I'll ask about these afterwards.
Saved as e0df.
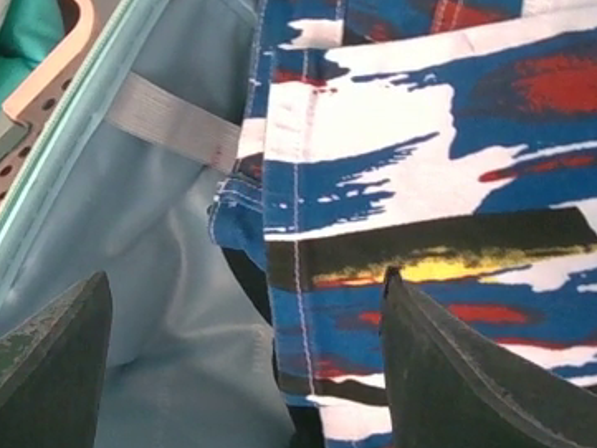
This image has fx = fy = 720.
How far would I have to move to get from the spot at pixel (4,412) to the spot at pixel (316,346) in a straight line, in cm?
21.4cm

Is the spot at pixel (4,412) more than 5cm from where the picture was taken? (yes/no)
yes

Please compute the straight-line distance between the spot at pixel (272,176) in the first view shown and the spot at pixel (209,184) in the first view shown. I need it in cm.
6.3cm

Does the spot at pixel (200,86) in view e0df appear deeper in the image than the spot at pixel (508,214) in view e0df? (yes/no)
yes

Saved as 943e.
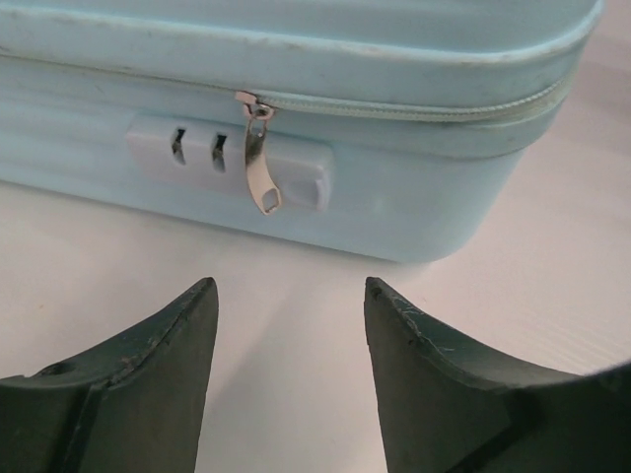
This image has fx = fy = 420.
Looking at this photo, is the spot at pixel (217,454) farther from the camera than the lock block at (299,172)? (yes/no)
yes

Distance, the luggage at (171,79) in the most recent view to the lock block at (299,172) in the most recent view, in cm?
5.3cm

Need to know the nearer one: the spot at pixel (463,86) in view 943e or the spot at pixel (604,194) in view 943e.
the spot at pixel (463,86) in view 943e

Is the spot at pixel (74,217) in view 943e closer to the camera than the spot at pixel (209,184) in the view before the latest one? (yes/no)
yes

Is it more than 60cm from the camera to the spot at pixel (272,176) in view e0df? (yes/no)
no

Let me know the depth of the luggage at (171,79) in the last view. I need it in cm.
13.7cm

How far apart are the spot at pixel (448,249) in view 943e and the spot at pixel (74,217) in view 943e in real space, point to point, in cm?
22.0cm

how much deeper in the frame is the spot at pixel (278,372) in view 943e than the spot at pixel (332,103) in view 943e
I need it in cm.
7.6cm

